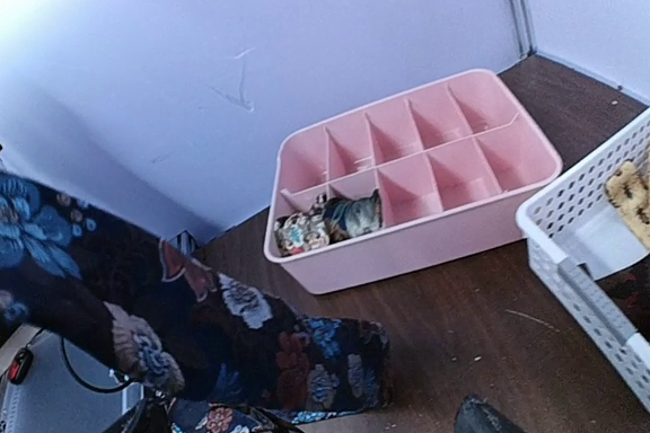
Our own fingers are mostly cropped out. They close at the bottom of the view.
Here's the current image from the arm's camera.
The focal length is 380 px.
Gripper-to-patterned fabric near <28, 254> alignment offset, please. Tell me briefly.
Roughly 8.7 centimetres left and 3.7 centimetres up.
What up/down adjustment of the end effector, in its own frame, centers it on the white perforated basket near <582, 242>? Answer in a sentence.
You'd move 6.1 centimetres down.
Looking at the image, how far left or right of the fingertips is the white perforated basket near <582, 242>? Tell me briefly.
Approximately 27.5 centimetres right.
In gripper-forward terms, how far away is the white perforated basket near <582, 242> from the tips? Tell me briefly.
Approx. 21.3 centimetres.
